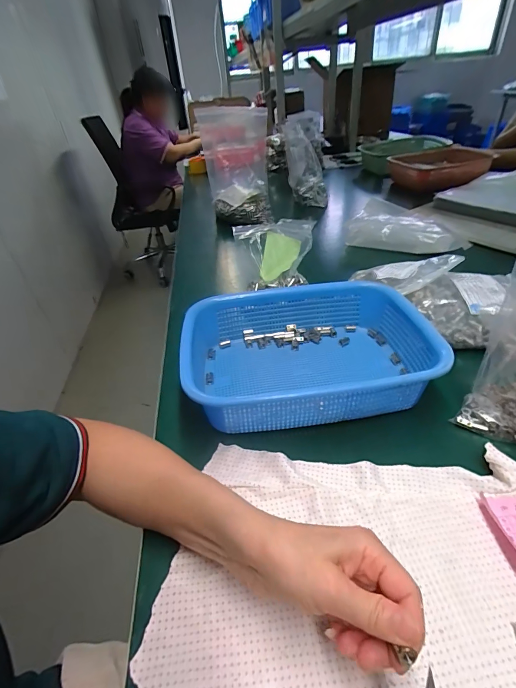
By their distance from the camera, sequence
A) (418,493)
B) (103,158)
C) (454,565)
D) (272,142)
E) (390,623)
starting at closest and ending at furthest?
(390,623) < (454,565) < (418,493) < (272,142) < (103,158)

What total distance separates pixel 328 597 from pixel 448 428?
0.812 feet

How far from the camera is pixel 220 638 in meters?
0.241

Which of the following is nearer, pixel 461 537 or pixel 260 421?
pixel 461 537

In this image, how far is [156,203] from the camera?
217.6 cm

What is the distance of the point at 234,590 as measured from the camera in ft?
0.863

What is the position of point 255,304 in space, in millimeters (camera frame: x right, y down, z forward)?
(-3, -57, 489)

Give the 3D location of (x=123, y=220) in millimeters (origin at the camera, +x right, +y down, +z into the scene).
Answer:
(-900, -827, 2315)

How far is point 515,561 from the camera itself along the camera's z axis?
0.267 m

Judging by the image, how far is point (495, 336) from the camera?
0.441 meters

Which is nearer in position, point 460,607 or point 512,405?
point 460,607

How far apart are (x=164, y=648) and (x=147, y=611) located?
27 millimetres

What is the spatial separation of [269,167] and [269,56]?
0.394 metres

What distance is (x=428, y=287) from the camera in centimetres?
54.0

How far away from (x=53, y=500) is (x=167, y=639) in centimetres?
13.4

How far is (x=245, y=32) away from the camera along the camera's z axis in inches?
78.21

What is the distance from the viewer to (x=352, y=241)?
0.827 m

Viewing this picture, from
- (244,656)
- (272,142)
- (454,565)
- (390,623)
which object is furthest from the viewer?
(272,142)

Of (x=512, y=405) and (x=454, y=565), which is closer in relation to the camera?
(x=454, y=565)

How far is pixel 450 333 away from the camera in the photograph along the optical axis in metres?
0.462

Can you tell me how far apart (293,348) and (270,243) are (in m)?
0.228

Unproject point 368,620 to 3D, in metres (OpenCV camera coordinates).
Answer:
(0.061, 0.151, 0.190)

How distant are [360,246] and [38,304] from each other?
217.1 cm
